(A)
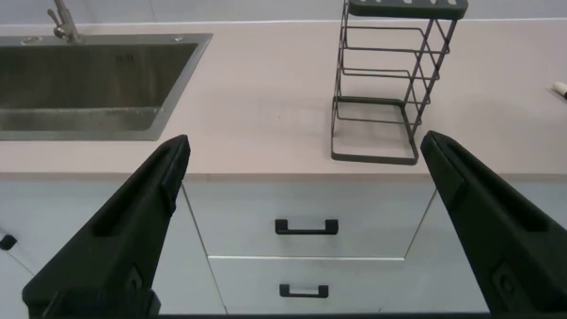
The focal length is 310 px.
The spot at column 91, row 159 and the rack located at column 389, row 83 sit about 52.0 cm from each other.
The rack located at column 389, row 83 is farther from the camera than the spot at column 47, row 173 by 16.1 cm.
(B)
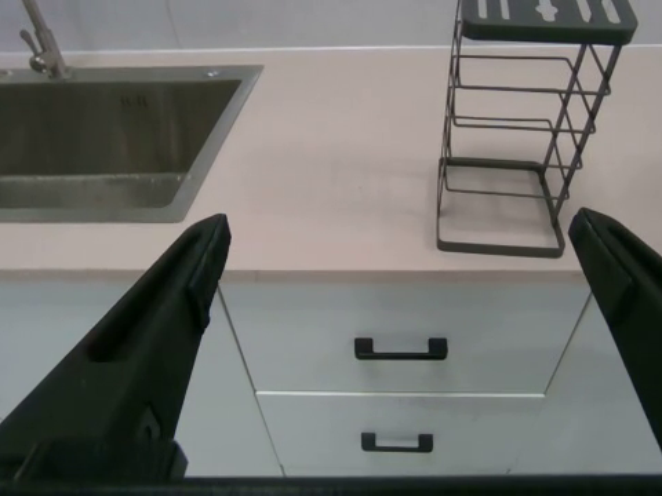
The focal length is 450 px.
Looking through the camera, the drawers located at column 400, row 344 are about 50.0 cm away.
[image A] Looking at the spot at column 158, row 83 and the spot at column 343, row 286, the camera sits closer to the spot at column 343, row 286.
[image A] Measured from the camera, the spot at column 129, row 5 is 84.8 cm away.
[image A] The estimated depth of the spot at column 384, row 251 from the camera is 55.9 cm.
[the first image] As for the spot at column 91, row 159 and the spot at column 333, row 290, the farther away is the spot at column 333, row 290.
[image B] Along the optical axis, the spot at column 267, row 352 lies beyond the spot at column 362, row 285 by 8.3 cm.
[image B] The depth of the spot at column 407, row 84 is 72.2 cm.
